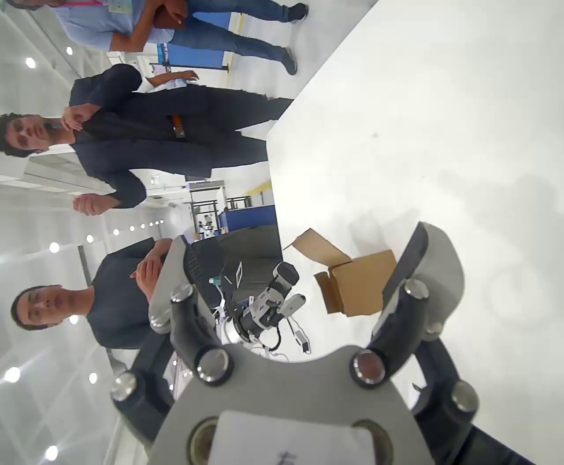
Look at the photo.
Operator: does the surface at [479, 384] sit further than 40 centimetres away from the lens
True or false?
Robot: false
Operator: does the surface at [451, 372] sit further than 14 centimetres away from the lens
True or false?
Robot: false
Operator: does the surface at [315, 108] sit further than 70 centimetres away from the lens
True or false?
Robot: false
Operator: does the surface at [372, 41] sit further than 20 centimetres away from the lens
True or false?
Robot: true
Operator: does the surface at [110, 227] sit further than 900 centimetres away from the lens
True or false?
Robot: false
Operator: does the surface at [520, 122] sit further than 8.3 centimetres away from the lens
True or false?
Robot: true
